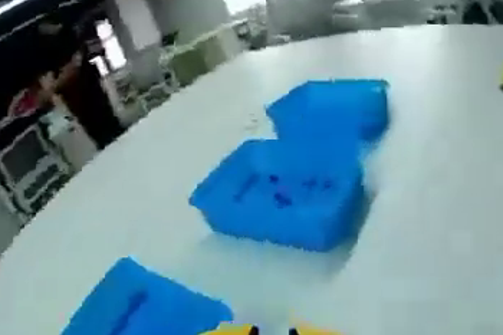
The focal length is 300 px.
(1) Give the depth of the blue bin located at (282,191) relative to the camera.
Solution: about 37.0 centimetres
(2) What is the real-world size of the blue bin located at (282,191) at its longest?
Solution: about 18.0 centimetres
